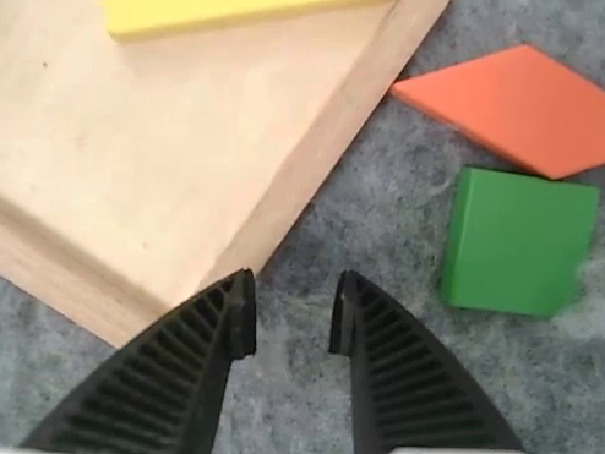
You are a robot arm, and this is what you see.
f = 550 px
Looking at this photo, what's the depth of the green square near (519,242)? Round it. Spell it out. fourteen centimetres
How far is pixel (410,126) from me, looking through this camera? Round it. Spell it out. fourteen centimetres
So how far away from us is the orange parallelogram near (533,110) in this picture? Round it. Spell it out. fourteen centimetres
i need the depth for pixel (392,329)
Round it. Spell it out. eleven centimetres
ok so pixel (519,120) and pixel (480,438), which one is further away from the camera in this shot pixel (519,120)
